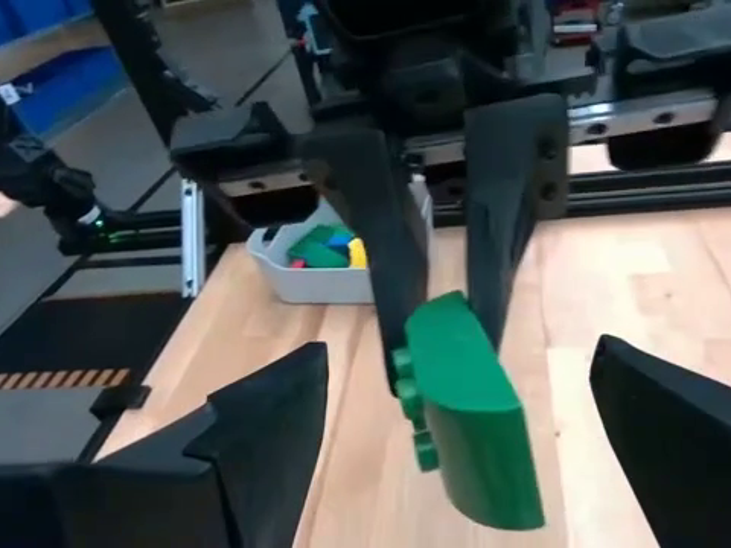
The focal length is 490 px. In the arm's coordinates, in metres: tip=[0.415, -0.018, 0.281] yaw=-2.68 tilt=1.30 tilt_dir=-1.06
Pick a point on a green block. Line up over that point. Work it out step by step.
Green block: pixel (472, 442)
Going straight down, the gripper lands at: (465, 362)
Offset right in the picture ≈ 0.000 m
Offset up in the picture ≈ -0.019 m
Picture right, in the arm's axes = (cos(yaw), sin(yaw)) = (cos(-2.68), sin(-2.68)) = (-0.895, -0.445)
Picture up, in the arm's axes = (-sin(yaw), cos(yaw)) = (0.445, -0.895)
Move = offset right × picture right + offset up × picture up = 0.000 × (-0.895, -0.445) + (-0.019) × (0.445, -0.895) = (-0.008, 0.017) m
New position = tip + move = (0.415, -0.018) + (-0.008, 0.017) = (0.407, -0.001) m
Distance to move = √((-0.008)² + 0.017²) = 0.019 m
Lined up before the move (within 0.02 m)? 0.019 < 0.02, so yes
